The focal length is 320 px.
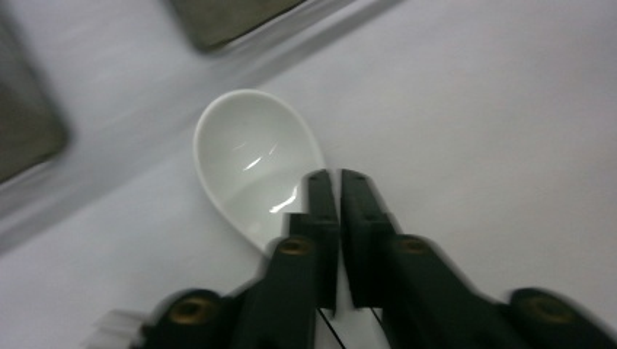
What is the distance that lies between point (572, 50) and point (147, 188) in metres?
0.193

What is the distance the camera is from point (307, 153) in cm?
10.6

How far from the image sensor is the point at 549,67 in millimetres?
140

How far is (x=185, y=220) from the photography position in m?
0.118

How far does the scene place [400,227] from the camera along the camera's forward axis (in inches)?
4.73

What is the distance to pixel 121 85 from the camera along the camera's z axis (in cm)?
13.2

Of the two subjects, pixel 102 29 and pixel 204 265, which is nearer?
pixel 204 265

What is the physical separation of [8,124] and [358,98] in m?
0.126

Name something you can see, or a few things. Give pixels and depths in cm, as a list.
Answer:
- white spoon [255, 165]: 10.5 cm

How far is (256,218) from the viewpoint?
0.327ft

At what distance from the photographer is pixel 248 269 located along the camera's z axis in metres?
0.112

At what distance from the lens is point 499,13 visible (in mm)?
146

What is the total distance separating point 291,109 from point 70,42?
0.103 meters

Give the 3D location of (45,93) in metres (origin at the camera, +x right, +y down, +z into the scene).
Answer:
(-0.105, -0.033, 0.126)

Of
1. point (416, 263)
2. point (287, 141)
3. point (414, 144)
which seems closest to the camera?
point (416, 263)

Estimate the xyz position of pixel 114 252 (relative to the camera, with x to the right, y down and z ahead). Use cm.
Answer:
(-7.1, 2.8, 11.5)

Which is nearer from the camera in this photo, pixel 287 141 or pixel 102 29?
pixel 287 141

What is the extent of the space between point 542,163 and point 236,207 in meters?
0.123
